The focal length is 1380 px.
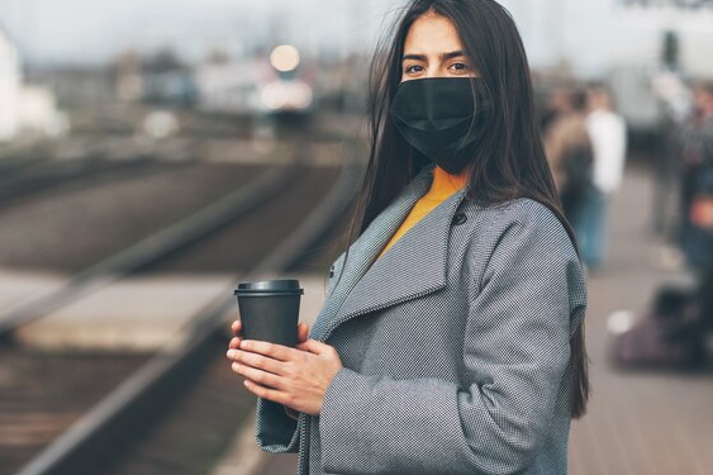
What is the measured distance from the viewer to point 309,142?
167ft

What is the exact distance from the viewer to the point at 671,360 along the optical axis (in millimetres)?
9684

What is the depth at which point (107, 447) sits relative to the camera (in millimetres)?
7389

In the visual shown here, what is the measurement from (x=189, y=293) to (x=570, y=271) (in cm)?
1186

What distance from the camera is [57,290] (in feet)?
45.5

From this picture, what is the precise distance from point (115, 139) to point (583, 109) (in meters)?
38.9

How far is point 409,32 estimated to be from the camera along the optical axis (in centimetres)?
248

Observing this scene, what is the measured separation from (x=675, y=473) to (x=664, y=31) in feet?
37.3

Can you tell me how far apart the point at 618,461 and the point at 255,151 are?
3932 cm

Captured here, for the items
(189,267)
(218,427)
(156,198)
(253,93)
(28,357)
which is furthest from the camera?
(253,93)

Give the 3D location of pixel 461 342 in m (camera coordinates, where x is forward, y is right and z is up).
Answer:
(2.32, 0.18, -0.18)

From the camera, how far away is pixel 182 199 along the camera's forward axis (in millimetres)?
26679

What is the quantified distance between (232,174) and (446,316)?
107ft

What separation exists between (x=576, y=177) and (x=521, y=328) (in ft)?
39.5

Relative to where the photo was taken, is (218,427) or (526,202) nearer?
(526,202)

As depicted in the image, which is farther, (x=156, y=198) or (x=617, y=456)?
(x=156, y=198)

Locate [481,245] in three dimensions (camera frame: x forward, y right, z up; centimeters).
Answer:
(229, 21, -1)

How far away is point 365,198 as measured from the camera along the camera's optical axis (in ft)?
8.78

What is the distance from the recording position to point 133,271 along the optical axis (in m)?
15.5

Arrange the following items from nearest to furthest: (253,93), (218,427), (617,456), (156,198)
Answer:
1. (617,456)
2. (218,427)
3. (156,198)
4. (253,93)

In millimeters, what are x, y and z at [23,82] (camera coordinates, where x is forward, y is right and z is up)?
(65454, -15768, 7315)

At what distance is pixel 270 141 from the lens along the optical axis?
166 ft

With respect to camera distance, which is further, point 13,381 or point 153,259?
point 153,259
